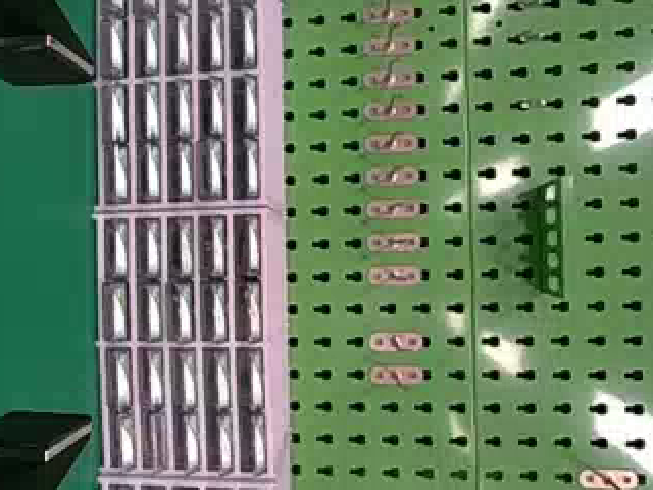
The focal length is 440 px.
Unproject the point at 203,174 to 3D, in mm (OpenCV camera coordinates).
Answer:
(-152, -86, 536)

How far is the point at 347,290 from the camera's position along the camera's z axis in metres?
0.673

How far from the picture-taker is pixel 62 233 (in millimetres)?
483

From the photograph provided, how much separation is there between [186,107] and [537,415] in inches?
25.42

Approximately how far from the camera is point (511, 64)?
66.3 centimetres

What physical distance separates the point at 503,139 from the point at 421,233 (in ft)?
0.600

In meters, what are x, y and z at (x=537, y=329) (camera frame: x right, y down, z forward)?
(0.307, 0.124, 0.651)

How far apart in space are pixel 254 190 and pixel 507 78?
0.420 metres

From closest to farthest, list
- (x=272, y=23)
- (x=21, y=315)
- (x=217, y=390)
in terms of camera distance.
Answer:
1. (x=21, y=315)
2. (x=217, y=390)
3. (x=272, y=23)

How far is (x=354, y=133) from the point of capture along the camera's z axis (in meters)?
0.677

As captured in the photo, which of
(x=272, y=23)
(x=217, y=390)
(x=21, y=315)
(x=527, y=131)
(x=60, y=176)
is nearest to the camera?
(x=21, y=315)

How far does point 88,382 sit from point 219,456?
0.182 meters

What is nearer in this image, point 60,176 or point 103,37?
point 60,176

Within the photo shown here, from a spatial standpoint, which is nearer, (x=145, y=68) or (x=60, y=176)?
(x=60, y=176)

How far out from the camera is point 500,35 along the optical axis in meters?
0.665

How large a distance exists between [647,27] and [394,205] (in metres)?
0.441

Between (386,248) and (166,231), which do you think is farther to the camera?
(386,248)

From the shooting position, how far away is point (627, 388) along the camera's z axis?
640 mm

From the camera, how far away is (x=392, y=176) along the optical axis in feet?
2.203

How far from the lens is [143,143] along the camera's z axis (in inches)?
21.45

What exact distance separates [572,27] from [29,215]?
0.757m

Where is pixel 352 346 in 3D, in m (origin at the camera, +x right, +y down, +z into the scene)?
(0.038, 0.154, 0.671)

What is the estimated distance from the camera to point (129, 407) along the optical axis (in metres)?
0.533
